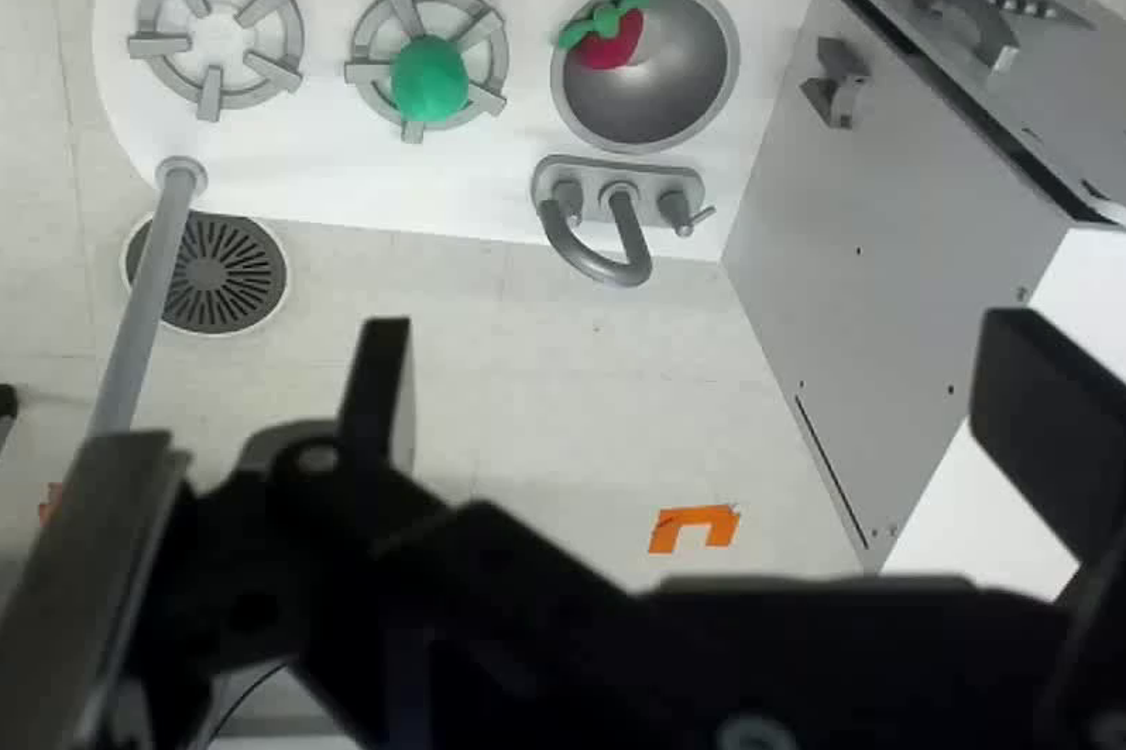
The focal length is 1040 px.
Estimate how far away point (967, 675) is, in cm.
8.6
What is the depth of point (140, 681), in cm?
8.3
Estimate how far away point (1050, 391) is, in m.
0.140
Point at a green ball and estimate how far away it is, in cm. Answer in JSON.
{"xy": [429, 78], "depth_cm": 82.0}
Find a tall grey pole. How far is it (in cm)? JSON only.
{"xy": [178, 172], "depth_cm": 92.6}
